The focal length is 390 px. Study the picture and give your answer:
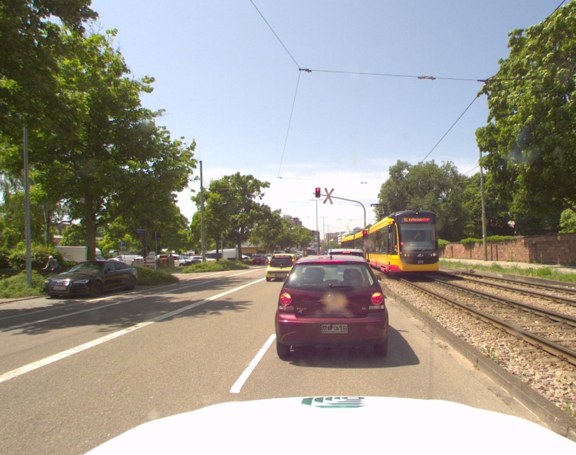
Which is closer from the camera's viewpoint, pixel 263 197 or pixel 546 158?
pixel 546 158

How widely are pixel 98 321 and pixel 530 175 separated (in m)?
22.1

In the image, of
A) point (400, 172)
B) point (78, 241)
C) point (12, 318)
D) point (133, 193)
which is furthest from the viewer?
point (400, 172)

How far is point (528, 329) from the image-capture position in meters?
6.84

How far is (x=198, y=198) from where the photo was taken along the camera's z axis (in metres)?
42.0

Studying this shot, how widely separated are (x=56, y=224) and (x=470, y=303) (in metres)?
27.9

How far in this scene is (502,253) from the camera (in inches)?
1265

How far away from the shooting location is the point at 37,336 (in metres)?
7.94

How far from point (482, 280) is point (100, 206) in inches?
791

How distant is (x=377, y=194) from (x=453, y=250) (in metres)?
31.2

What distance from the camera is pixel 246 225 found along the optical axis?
56278 mm

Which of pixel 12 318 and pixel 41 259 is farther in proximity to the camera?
pixel 41 259

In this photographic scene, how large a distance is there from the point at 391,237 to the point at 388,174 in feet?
189

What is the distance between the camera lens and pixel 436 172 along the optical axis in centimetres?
6687

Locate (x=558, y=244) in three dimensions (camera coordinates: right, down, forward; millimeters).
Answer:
(17719, 1116, 23604)

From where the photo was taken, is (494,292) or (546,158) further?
(546,158)

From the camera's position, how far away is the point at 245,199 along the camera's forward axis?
172 ft

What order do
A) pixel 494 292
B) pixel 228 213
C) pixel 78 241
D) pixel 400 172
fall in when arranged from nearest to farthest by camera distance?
pixel 494 292, pixel 228 213, pixel 78 241, pixel 400 172

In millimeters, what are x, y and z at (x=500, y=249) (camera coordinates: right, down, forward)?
(18980, 1946, 32658)

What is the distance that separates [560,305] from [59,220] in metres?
29.2

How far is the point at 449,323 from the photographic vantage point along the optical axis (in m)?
7.61

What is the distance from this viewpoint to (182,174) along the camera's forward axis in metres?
23.1

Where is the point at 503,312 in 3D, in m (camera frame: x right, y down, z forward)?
(5.32, 2.06, 8.93)
